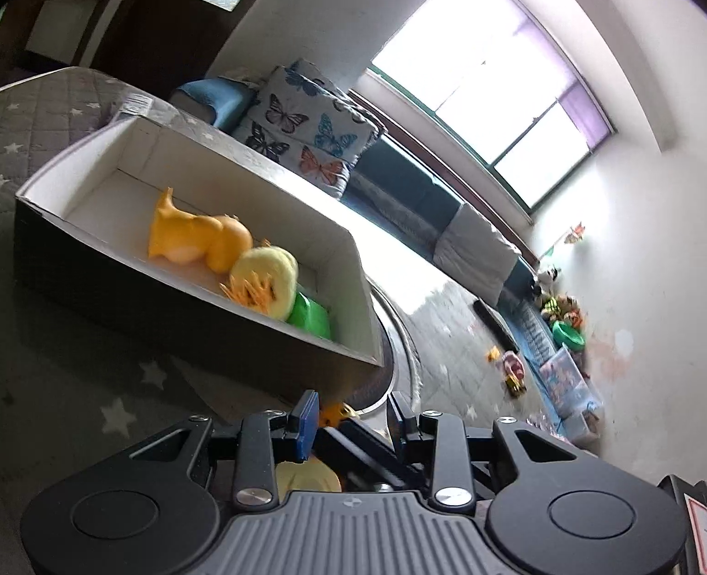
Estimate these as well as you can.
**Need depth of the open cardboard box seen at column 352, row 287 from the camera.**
About 12.8 in.

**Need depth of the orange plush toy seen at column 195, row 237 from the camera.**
About 9.5 in.

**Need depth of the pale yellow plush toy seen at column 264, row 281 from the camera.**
About 9.8 in.

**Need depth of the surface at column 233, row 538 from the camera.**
About 1.7 in.

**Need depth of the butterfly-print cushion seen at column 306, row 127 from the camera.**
About 58.8 in.

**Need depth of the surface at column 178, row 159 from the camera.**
About 11.4 in.

